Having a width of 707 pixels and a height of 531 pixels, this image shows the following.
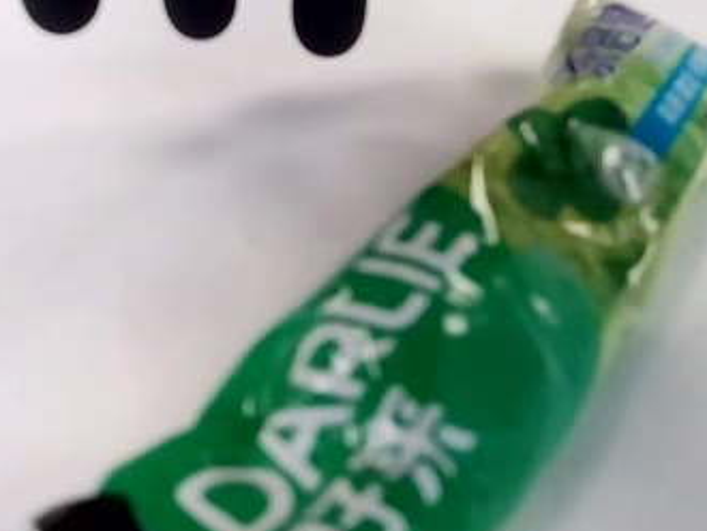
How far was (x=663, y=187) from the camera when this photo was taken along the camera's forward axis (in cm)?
11.7

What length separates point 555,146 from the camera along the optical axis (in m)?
0.114

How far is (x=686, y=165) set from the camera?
4.77 inches

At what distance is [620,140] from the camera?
117mm

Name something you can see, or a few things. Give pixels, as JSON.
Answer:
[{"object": "toothpaste", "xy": [405, 420]}]

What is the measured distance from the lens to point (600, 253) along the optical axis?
107 millimetres

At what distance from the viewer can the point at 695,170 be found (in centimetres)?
12.2

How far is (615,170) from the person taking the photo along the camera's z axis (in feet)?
0.374
